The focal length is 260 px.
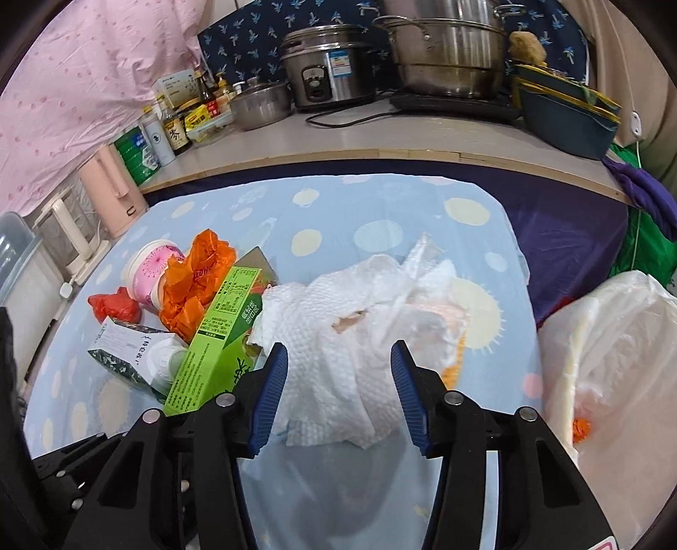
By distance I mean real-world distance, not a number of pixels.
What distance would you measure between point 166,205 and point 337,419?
0.53 meters

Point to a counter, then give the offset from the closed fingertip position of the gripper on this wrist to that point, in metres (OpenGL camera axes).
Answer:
(339,140), offset (-0.003, 0.276, -0.261)

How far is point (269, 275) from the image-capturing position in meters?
0.20

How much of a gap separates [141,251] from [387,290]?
0.26 m

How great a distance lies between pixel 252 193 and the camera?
367 millimetres

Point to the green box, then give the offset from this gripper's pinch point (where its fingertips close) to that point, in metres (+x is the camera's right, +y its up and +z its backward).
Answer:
[220, 326], offset (-0.080, 0.009, -0.030)

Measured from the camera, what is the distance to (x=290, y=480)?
0.405ft

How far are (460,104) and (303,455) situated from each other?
0.59 meters

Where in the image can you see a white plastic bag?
(614,360)

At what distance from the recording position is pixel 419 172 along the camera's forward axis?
337mm

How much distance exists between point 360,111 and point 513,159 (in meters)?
0.40

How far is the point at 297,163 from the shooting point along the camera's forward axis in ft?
1.27

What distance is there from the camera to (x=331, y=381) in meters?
0.14

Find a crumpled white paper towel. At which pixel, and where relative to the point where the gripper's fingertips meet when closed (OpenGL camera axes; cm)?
(351, 330), offset (0.5, 1.0, -1.9)

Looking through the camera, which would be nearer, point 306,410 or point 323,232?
point 306,410

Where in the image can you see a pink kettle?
(112, 191)

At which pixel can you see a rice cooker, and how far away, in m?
(326,72), 0.492 m

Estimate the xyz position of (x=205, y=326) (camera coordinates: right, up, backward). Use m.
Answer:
(-0.092, -0.029, -0.161)

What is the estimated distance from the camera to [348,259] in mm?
231

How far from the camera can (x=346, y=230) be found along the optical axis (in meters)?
0.26

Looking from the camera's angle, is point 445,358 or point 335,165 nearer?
point 445,358

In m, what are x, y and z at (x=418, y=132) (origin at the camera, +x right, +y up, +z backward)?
(0.129, 0.252, -0.367)

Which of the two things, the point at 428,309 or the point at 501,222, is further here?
the point at 501,222
